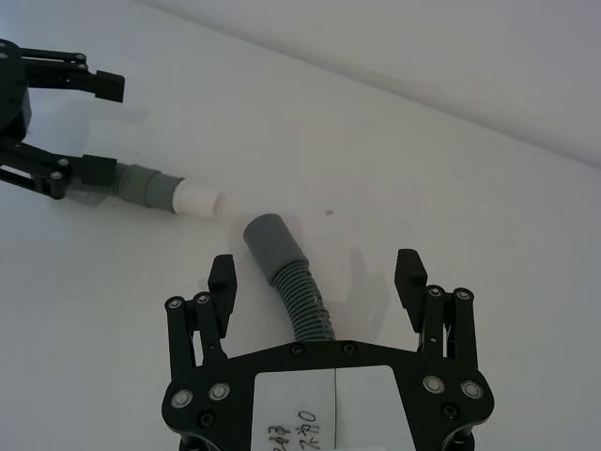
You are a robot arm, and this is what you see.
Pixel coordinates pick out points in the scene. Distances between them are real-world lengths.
Prompt: What's the spatial distance between pixel (105, 143) and pixel (354, 204)?
Response: 19 cm.

Prompt: What's the spatial distance between pixel (543, 205) and pixel (386, 363)?
Response: 23 cm.

Prompt: From this vantage point, how far off is pixel (325, 249)?
Response: 24 cm.

Prompt: Which of pixel (386, 363) or pixel (114, 144) is the shorter distance from the camera?
Response: Pixel (386, 363).

Prompt: Estimate, in the real 3D scene, the distance from pixel (325, 249) to pixel (469, 371).
Response: 14 cm.

Prompt: Checking: how far is pixel (105, 143) from my camera right now?
Response: 28 cm.

Prompt: Give the depth of pixel (469, 371) relative to the camera.
Response: 11 cm.

Prompt: Looking at this photo, what's the depth of pixel (543, 205)?
Response: 28 cm.

